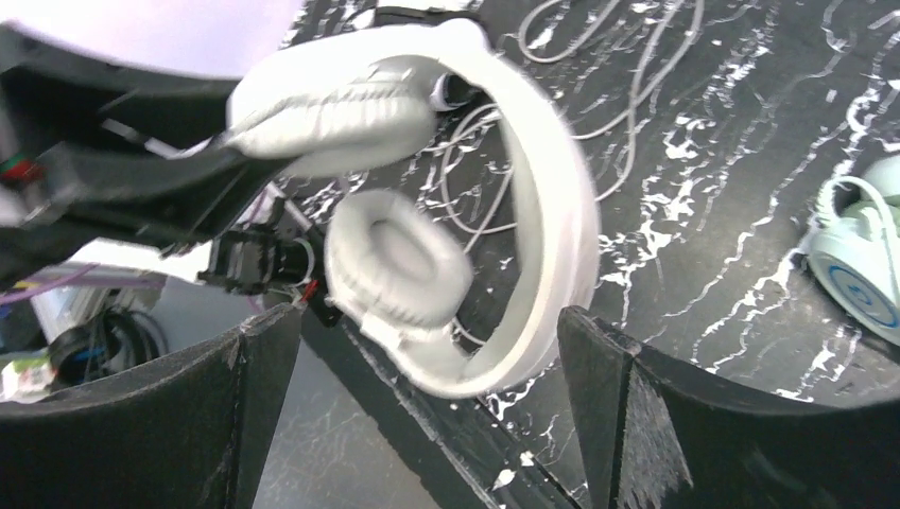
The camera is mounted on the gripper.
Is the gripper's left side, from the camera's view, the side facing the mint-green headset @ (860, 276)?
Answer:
no
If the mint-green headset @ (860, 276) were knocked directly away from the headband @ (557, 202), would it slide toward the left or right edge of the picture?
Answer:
right
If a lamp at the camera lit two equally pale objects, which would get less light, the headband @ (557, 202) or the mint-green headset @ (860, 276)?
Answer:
the mint-green headset
